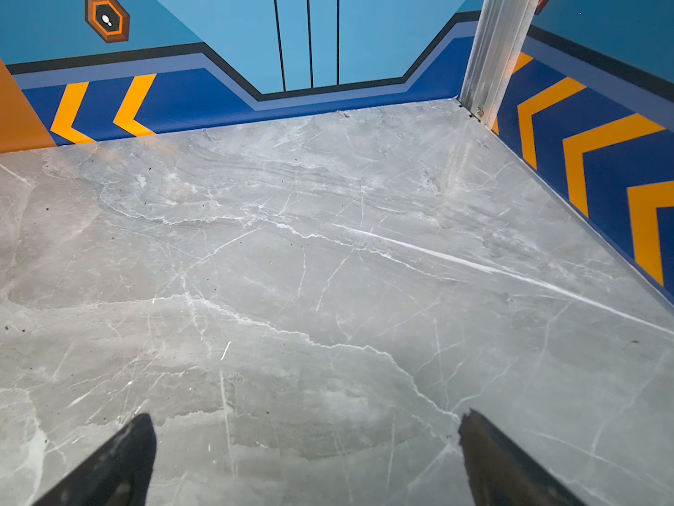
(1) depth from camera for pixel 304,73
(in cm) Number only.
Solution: 40.1
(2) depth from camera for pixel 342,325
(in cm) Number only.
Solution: 20.1
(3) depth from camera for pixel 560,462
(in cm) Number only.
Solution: 15.7
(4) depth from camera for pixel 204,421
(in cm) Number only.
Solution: 16.2
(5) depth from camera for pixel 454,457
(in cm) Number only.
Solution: 15.6
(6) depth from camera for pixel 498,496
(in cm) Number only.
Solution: 8.4
